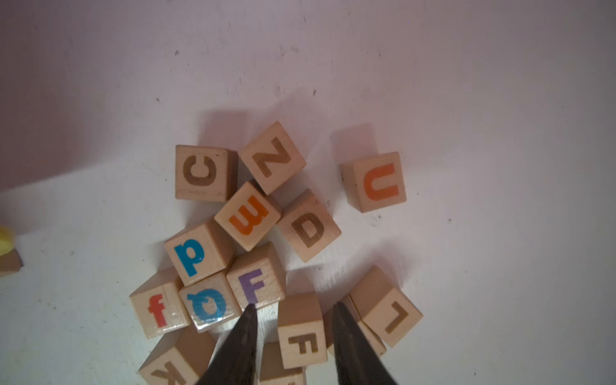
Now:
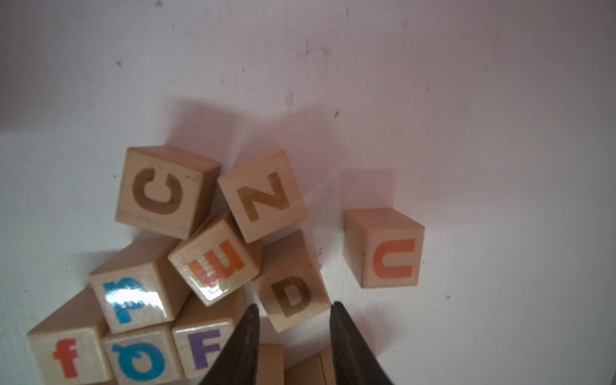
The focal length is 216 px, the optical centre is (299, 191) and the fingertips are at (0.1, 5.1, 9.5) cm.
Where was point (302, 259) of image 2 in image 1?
[310, 199]
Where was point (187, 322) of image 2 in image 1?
[237, 268]
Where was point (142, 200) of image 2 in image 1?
[190, 179]
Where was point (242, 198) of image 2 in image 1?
[257, 161]
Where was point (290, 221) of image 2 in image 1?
[294, 171]
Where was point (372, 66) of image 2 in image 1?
[332, 50]
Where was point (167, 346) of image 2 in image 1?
[225, 288]
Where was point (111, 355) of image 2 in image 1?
[187, 303]
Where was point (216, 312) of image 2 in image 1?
[256, 256]
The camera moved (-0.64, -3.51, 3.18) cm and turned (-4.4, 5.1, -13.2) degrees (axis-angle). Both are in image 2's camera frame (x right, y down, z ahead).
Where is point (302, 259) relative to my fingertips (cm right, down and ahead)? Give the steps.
In image 1: (310, 199)
Lens distortion: small
Corrected for the turn = (310, 199) rotated by (4.4, -5.1, 13.2) degrees = (291, 183)
Disparity in y = 183 - 259 = -76 px
Pixels from centre = 183 - 191 = -8 px
Depth = (focal length * move down - pixels from centre * move ahead) / disparity = (216 * (-3.51) - (-8) * 3.18) / (-76) = (-758.16 - (-25.44)) / (-76) = -732.72 / (-76) = 9.6 cm
Right of the camera ≈ 0.2 cm
Down from the camera ≈ 2.8 cm
From the fingertips = (right, down, depth) - fingertips = (0.2, 2.8, 9.6) - (0.1, 5.1, 9.5) = (0.1, -2.3, 0.1) cm
Between the fingers? no
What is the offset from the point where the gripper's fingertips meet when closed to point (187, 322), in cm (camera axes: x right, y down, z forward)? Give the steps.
In image 1: (237, 268)
Lens distortion: small
Corrected for the turn = (237, 268) rotated by (4.4, -5.1, 13.2) degrees = (203, 234)
Disparity in y = 234 - 322 = -88 px
Pixels from centre = 234 - 191 = 43 px
Depth = (focal length * move down - pixels from centre * move ahead) / disparity = (216 * (-3.51) - 43 * 3.18) / (-88) = (-758.16 - 136.74) / (-88) = -894.9 / (-88) = 10.2 cm
Right of the camera ≈ -5.3 cm
Down from the camera ≈ 5.8 cm
From the fingertips = (right, down, depth) - fingertips = (-5.3, 5.8, 10.2) - (0.1, 5.1, 9.5) = (-5.4, 0.7, 0.7) cm
Between the fingers? no
